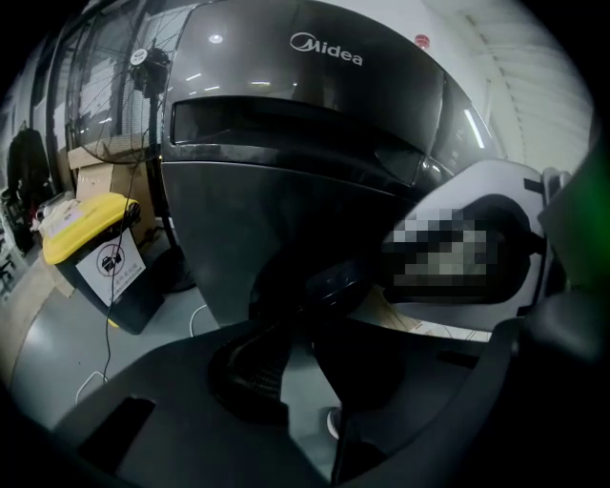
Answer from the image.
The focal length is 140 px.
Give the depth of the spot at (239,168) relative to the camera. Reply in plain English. The spot at (239,168) sits about 3.3 in away.
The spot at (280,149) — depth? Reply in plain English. It's 3.2 in away.
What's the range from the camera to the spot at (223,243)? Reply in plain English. Roughly 4.6 in from the viewpoint.
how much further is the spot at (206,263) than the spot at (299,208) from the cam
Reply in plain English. 0.9 in more distance.
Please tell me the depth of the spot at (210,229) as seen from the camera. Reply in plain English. I'd say 4.2 in.
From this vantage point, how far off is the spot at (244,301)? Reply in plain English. That's 6.7 in.
